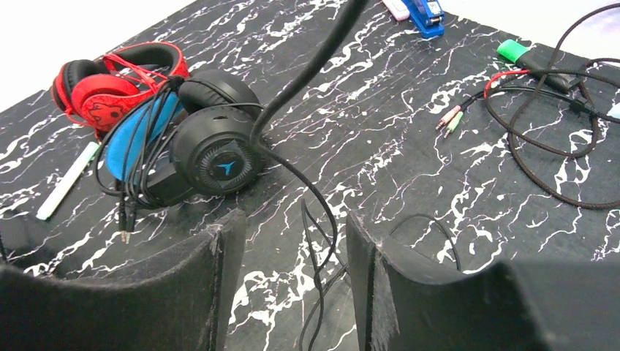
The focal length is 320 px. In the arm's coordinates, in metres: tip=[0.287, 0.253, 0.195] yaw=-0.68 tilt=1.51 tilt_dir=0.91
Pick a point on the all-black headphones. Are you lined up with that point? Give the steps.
All-black headphones: pixel (212, 164)
Going straight down, the gripper lands at: (333, 310)
Error right in the image ≈ -0.110 m
Error up in the image ≈ 0.130 m
Image right, in the arm's axes = (cos(yaw), sin(yaw)) = (cos(-0.68), sin(-0.68)) = (0.778, -0.629)
Image up, in the arm's axes = (-sin(yaw), cos(yaw)) = (0.629, 0.778)
Move = error right × image right + error up × image up = -0.110 × (0.778, -0.629) + 0.130 × (0.629, 0.778) = (-0.004, 0.170) m
Goal = tip + move = (0.287, 0.253) + (-0.004, 0.170) = (0.283, 0.423) m
Length of the move = √((-0.004)² + 0.170²) = 0.170 m
Lined up (within 0.02 m)? 0.170 ≥ 0.02, so no
